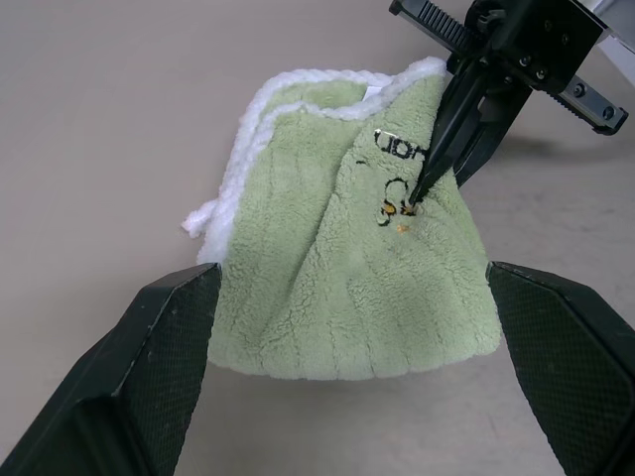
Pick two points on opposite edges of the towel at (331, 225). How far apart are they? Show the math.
Actual size ≈ 11.4 cm
Edge pixels: (200, 251), (463, 201)
Size in the image = √((463 − 200)² + (251 − 201)²) = 268 px
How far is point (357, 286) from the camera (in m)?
0.15
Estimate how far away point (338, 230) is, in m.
0.16
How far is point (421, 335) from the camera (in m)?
0.15
